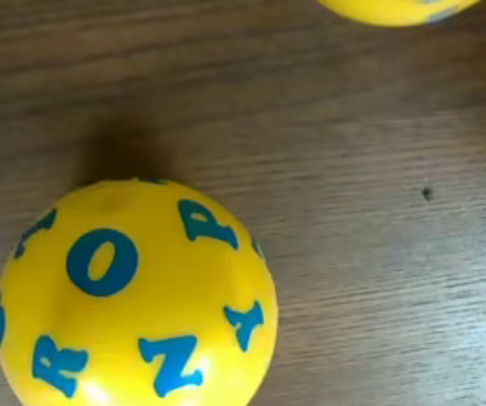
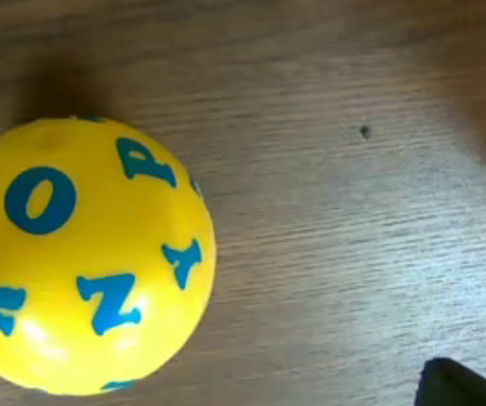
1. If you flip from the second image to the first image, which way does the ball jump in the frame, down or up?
down
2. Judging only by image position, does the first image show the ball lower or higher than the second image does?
lower
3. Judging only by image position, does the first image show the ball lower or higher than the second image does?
lower
